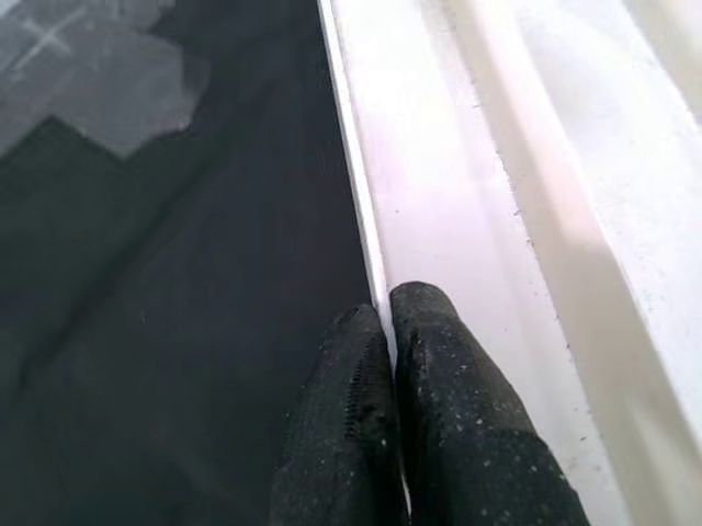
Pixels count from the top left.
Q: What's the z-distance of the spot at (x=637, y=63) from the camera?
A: 7.7 in.
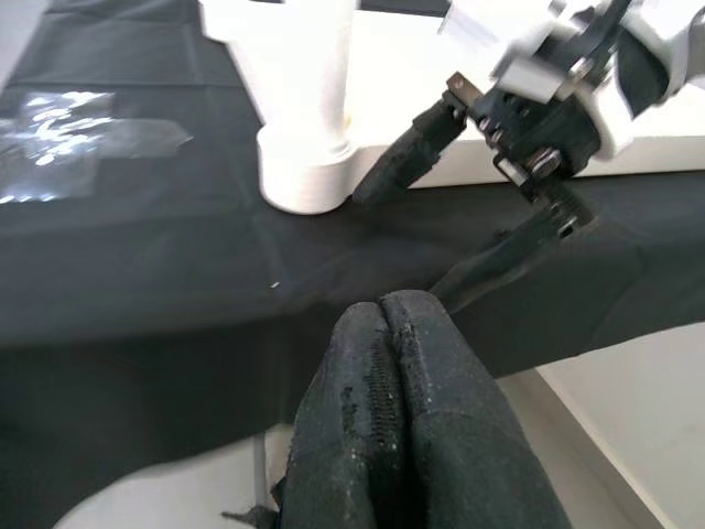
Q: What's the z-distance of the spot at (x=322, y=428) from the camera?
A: 2.4 in.
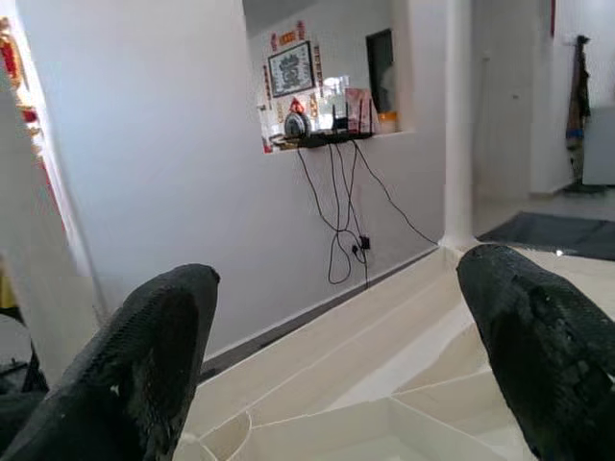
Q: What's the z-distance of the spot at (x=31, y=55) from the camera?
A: 40.7 in.
